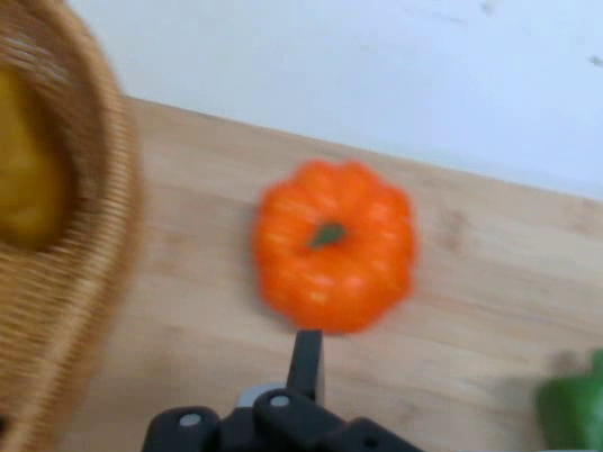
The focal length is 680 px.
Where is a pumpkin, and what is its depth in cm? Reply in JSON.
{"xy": [334, 246], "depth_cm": 30.1}
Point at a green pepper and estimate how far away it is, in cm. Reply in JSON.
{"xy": [587, 413], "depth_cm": 26.4}
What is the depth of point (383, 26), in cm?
40.0
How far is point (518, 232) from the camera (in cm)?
35.3
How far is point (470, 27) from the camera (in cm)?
39.7
